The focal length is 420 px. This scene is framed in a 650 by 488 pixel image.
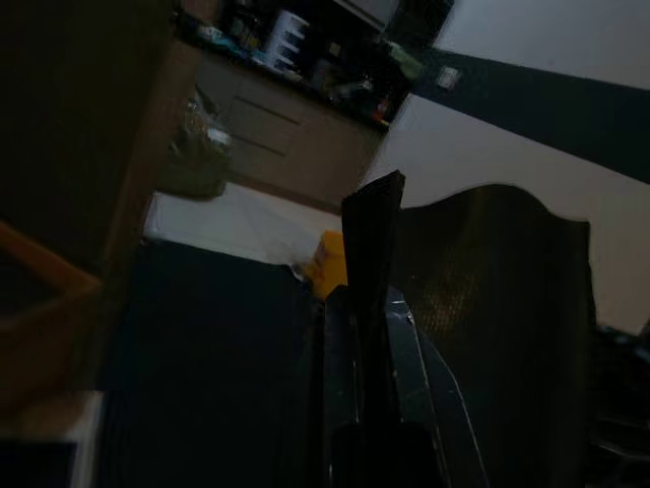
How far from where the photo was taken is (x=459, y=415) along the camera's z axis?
0.202 feet

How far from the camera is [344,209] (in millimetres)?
90

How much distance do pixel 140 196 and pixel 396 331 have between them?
0.726 m

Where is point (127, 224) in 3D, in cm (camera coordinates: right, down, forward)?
(-35.4, -3.1, 71.8)

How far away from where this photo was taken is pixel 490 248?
128mm

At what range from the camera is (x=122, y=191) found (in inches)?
27.23

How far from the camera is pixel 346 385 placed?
0.065 metres

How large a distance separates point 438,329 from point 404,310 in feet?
0.152

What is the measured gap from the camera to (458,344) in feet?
0.390

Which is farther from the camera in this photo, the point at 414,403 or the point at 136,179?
the point at 136,179

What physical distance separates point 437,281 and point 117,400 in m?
0.889

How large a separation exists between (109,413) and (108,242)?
0.343 metres

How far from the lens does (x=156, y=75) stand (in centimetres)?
62.8

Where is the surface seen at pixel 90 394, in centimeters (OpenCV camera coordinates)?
(-47.2, 30.4, 80.6)

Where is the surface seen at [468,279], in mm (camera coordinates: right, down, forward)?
(43, 11, 125)

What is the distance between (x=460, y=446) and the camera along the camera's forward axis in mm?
57

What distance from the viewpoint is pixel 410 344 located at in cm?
7.2

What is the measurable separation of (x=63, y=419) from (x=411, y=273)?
0.864 metres
